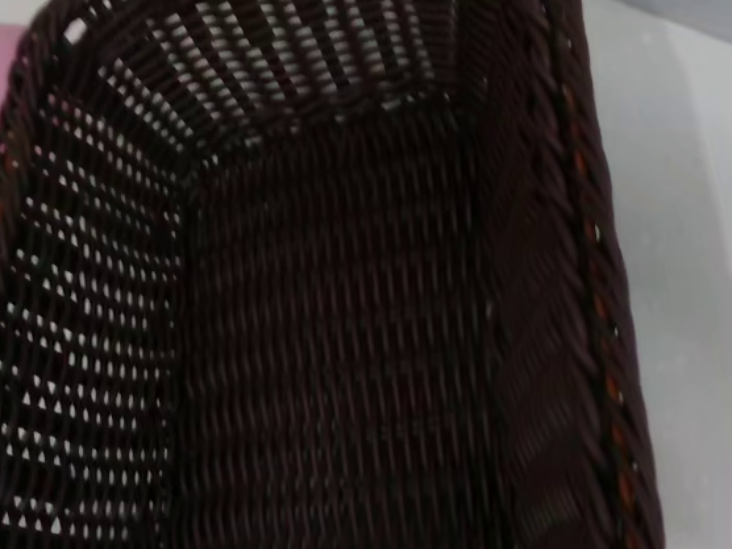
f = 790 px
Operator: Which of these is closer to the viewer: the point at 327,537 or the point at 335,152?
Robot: The point at 327,537.
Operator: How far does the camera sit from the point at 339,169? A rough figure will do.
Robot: Roughly 0.38 m.
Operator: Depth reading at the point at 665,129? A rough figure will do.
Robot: Roughly 0.33 m.
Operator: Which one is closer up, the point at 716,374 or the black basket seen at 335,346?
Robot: The point at 716,374.
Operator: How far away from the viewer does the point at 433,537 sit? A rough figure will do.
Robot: Roughly 0.30 m.
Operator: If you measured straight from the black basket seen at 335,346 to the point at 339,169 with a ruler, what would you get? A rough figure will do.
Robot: Roughly 0.09 m.
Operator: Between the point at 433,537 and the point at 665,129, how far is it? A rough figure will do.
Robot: Roughly 0.19 m.
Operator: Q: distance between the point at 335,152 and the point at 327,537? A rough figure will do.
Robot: Roughly 0.18 m.
